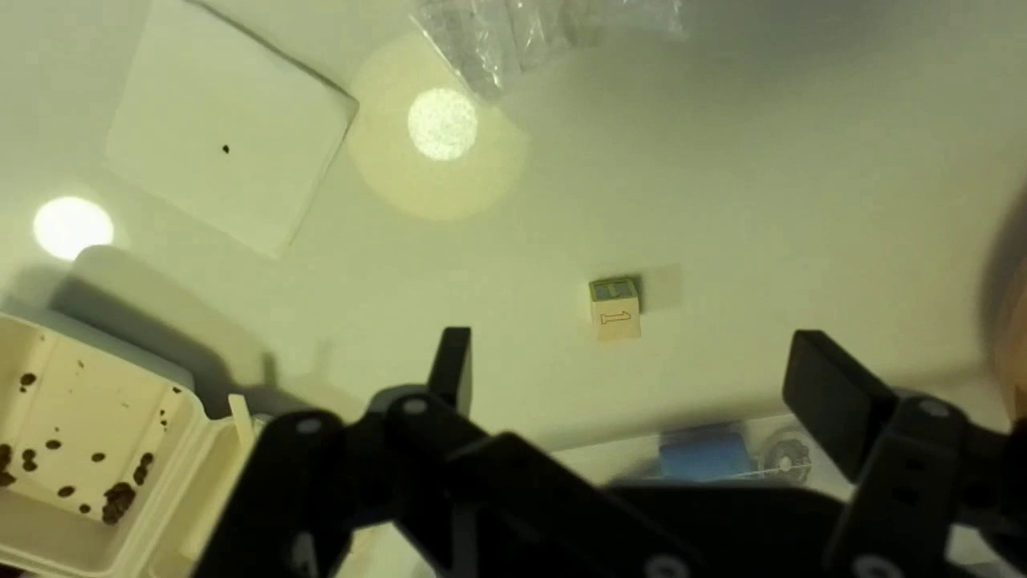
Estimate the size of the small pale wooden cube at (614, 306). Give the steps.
True size ≈ 4.0 cm
Opposite edges: (612, 279), (618, 339)
Size in pixels = √((618 − 612)² + (339 − 279)²) = 60 px
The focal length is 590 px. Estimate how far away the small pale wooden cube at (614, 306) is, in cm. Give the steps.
Distance from the camera = focal length × true size / size in pixels = 590 × 4.0 / 60 = 39.3 cm
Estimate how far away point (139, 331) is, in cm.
43.0
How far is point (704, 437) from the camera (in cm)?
44.5
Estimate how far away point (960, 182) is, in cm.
36.2
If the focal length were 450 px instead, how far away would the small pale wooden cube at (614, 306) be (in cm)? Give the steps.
Distance from the camera = focal length × true size / size in pixels = 450 × 4.0 / 60 = 30.0 cm
